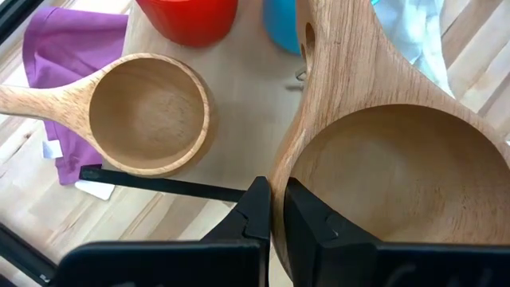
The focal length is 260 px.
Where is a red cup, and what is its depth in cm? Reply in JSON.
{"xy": [194, 22], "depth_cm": 19.1}
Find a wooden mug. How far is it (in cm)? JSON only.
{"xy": [137, 108], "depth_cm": 22.6}
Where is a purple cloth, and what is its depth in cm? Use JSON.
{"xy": [73, 43], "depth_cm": 36.4}
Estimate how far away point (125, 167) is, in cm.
17.9
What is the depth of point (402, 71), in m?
0.09
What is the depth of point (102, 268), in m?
0.03
